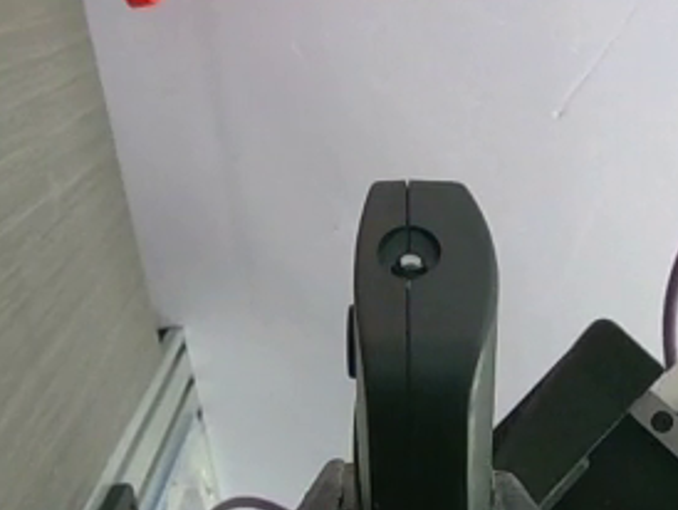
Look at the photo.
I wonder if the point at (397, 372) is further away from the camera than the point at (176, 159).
no
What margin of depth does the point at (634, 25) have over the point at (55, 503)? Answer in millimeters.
198
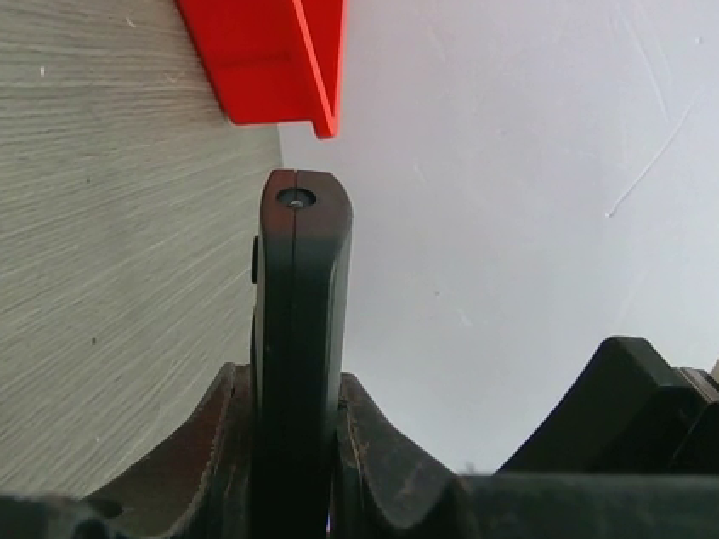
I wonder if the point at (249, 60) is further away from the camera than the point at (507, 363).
no
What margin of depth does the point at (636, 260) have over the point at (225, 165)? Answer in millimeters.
203
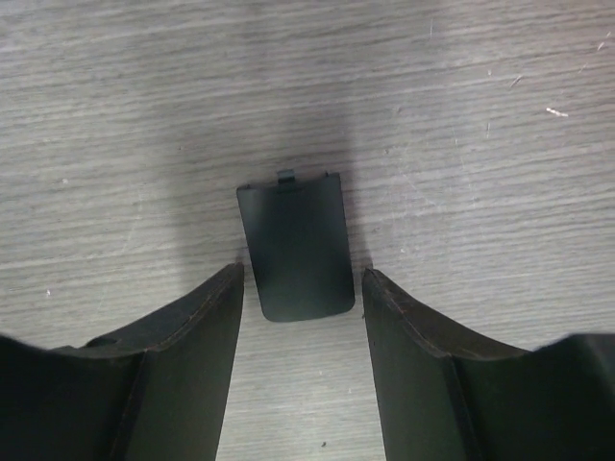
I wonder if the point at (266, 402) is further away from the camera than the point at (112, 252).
yes
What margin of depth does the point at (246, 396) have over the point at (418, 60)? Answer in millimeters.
42
